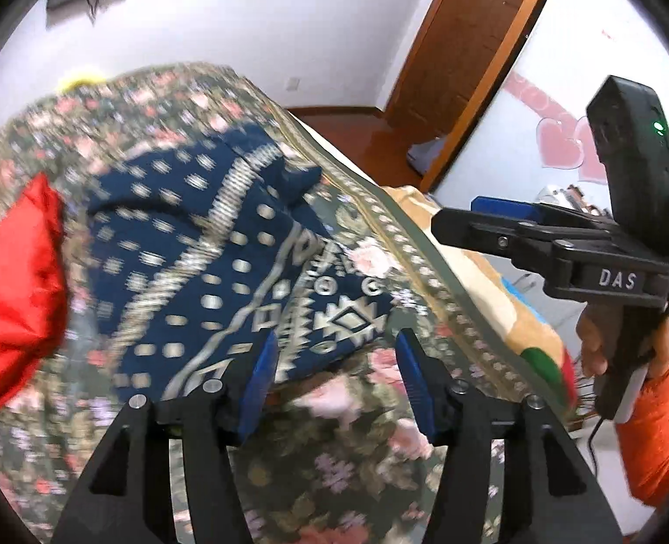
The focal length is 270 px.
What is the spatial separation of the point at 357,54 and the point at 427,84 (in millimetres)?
542

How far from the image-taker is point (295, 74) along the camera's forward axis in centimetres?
131.3

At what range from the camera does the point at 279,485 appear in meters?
0.128

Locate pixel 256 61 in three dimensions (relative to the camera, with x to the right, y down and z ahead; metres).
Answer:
(-0.435, -1.153, 1.095)

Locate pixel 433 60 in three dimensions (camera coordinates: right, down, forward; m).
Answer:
(0.701, -1.502, 1.364)

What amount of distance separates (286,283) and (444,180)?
1.203m

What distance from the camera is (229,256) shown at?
0.175 metres

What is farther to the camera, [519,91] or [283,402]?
[519,91]

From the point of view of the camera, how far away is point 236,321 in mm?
157

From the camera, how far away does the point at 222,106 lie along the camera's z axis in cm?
42.8

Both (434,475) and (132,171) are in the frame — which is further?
(132,171)

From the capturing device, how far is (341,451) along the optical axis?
150 mm

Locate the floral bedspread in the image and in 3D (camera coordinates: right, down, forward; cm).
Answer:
(336,466), at (0.1, 12.6, 14.1)

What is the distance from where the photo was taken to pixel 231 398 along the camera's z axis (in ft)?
0.234

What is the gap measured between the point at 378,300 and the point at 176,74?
67.3 centimetres

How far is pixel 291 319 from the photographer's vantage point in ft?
0.580

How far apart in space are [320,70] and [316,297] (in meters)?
1.786

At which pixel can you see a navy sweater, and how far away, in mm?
(197, 247), 167 mm
